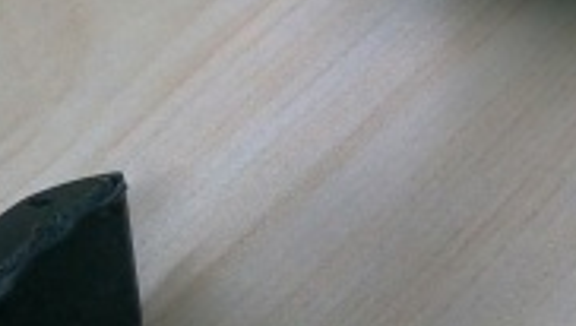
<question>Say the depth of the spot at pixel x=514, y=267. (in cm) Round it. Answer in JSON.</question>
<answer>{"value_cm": 9}</answer>
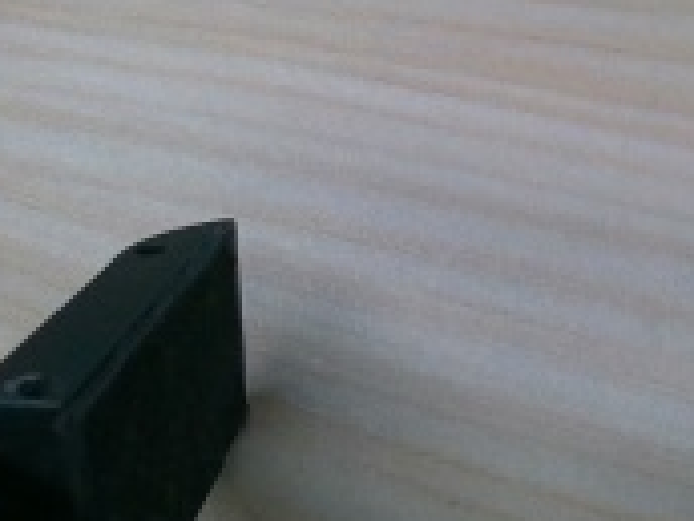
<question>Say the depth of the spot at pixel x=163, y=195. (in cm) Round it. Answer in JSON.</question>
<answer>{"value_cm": 12}</answer>
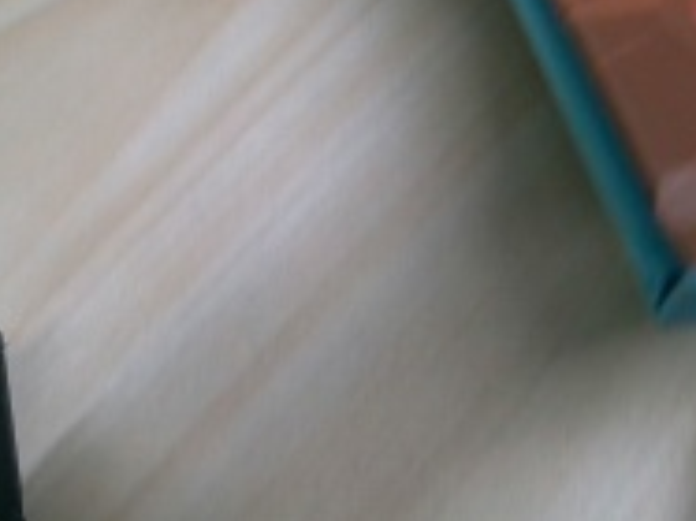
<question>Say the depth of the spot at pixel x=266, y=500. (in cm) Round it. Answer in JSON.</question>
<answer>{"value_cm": 9}</answer>
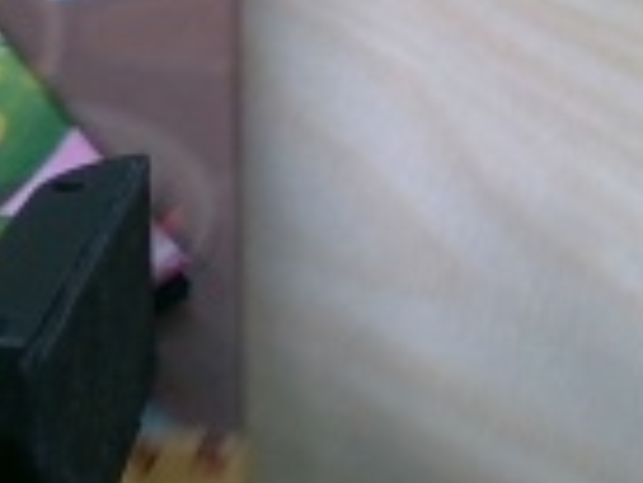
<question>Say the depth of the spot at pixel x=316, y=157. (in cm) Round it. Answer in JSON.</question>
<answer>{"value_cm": 16}</answer>
